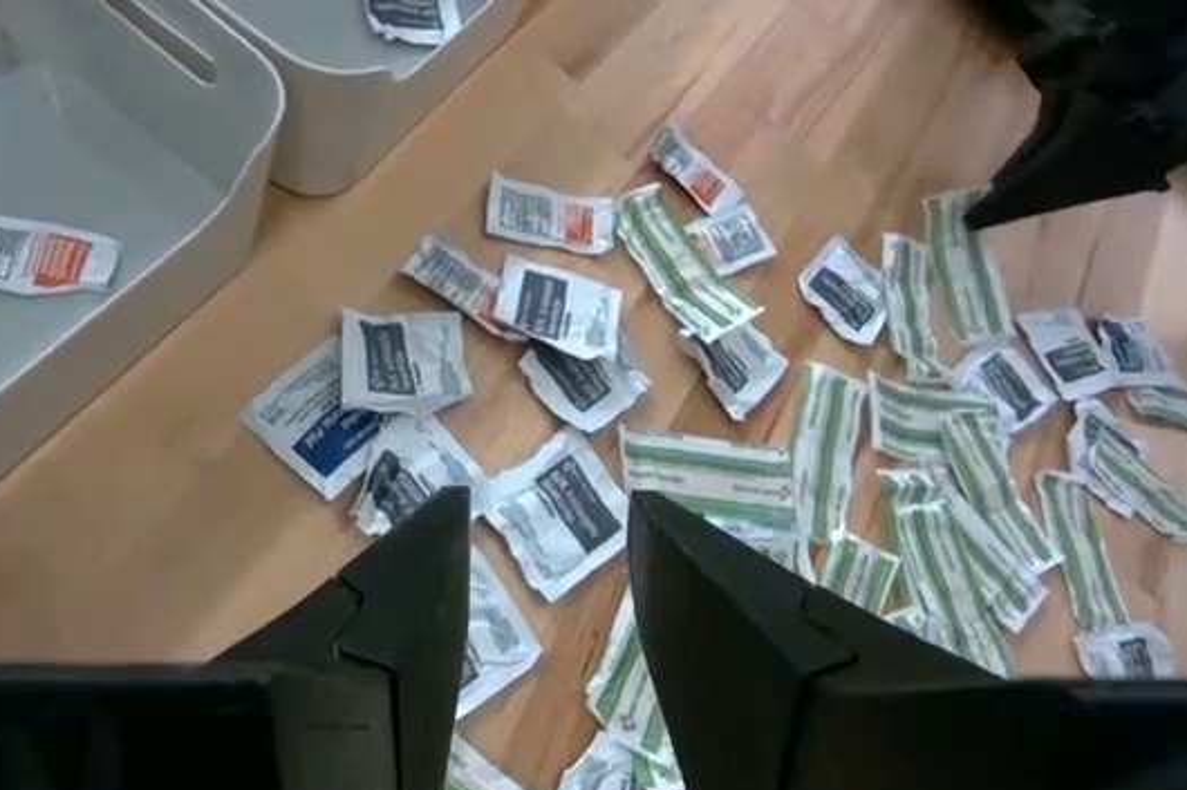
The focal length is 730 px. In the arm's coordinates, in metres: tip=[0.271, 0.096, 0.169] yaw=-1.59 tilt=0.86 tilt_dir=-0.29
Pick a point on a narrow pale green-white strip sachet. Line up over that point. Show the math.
Narrow pale green-white strip sachet: pixel (702, 301)
Spot straight below the gripper: (381, 673)
Gap right in the image ≈ 0.138 m
Gap up in the image ≈ 0.172 m
Image right, in the arm's axes = (cos(yaw), sin(yaw)) = (cos(-1.59), sin(-1.59)) = (-0.019, -1.000)
Image up, in the arm's axes = (-sin(yaw), cos(yaw)) = (1.000, -0.019)
Move = gap right * image right + gap up * image up = 0.138 * (-0.019, -1.000) + 0.172 * (1.000, -0.019) = (0.169, -0.141) m
Goal = tip + move = (0.271, 0.096) + (0.169, -0.141) = (0.440, -0.045) m
Distance to move = sqrt(0.169^2 + (-0.141)^2) = 0.220 m
Lined up already (within 0.02 m)? 0.220 >= 0.02, so no
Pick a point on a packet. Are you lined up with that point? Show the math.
Packet: pixel (30, 258)
Spot straight below the gripper: (381, 673)
Gap right in the image ≈ -0.142 m
Gap up in the image ≈ 0.136 m
Image right, in the arm's axes = (cos(yaw), sin(yaw)) = (cos(-1.59), sin(-1.59)) = (-0.019, -1.000)
Image up, in the arm's axes = (-sin(yaw), cos(yaw)) = (1.000, -0.019)
Move = gap right * image right + gap up * image up = -0.142 * (-0.019, -1.000) + 0.136 * (1.000, -0.019) = (0.139, 0.139) m
Goal = tip + move = (0.271, 0.096) + (0.139, 0.139) = (0.410, 0.235) m
Distance to move = sqrt(0.139^2 + 0.139^2) = 0.197 m
Lined up (within 0.02 m)? 0.197 >= 0.02, so no
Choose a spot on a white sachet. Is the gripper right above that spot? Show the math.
White sachet: pixel (404, 350)
Spot straight below the gripper: (381, 673)
Gap right in the image ≈ -0.001 m
Gap up in the image ≈ 0.123 m
Image right, in the arm's axes = (cos(yaw), sin(yaw)) = (cos(-1.59), sin(-1.59)) = (-0.019, -1.000)
Image up, in the arm's axes = (-sin(yaw), cos(yaw)) = (1.000, -0.019)
Move = gap right * image right + gap up * image up = -0.001 * (-0.019, -1.000) + 0.123 * (1.000, -0.019) = (0.123, -0.001) m
Goal = tip + move = (0.271, 0.096) + (0.123, -0.001) = (0.394, 0.095) m
Distance to move = sqrt(0.123^2 + (-0.001)^2) = 0.123 m
Lined up (within 0.02 m)? 0.123 >= 0.02, so no
